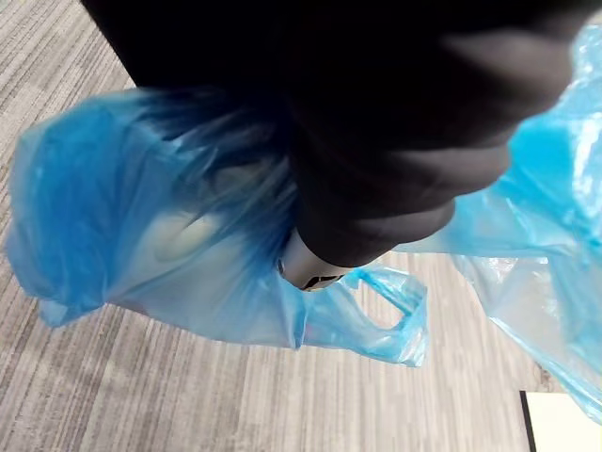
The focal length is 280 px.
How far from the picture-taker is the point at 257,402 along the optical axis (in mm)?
629

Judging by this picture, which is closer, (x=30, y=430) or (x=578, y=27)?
(x=578, y=27)

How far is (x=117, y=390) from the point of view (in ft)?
1.525

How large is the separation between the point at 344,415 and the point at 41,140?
903 mm

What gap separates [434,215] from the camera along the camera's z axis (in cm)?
7.4

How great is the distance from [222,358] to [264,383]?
0.420ft

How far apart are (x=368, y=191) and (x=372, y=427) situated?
3.283ft

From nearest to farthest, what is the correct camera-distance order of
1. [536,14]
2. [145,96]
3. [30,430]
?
1. [536,14]
2. [145,96]
3. [30,430]

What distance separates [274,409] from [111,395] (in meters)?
0.341

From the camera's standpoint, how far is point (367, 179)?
63mm

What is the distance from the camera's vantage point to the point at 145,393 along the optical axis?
491 mm

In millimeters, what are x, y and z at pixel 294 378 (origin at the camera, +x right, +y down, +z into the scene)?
(-33, 362, 714)

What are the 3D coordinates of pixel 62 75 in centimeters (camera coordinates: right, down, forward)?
(-46.2, -30.0, 52.5)

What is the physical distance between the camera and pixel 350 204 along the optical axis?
7.1 cm

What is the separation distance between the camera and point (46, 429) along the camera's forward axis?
1.300 ft

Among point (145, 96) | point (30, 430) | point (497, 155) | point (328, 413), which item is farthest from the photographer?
point (328, 413)

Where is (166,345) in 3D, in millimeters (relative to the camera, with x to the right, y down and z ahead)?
(-267, 208, 532)

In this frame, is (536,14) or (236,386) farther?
(236,386)

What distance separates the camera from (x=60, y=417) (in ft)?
1.346

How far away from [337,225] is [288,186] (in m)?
0.028

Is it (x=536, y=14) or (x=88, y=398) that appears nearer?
(x=536, y=14)

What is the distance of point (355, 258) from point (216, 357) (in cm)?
59.7

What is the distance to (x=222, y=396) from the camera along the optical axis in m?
0.579
